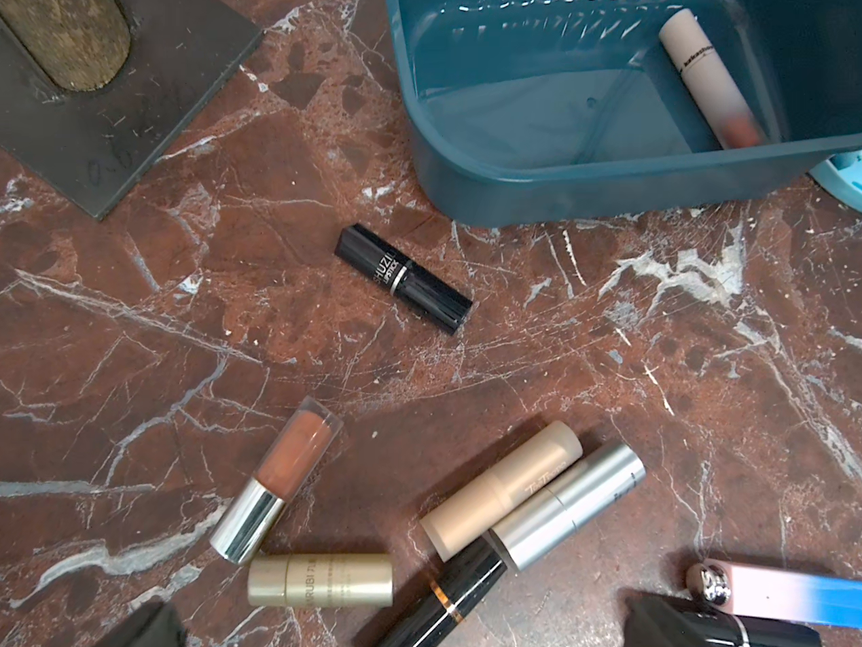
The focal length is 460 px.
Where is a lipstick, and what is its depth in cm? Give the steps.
Position in the image: (363, 250)
Edges: (341, 234), (463, 320)
Size in the image = sqrt((463 - 341)**2 + (320 - 234)**2) = 149 px
Real size ~ 7.5 cm
Depth = focal length * real size / size in the image = 460 * 7.5 / 149 = 23.2 cm
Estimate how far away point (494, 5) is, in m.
0.278
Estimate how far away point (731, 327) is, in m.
0.251
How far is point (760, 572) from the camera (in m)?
0.207
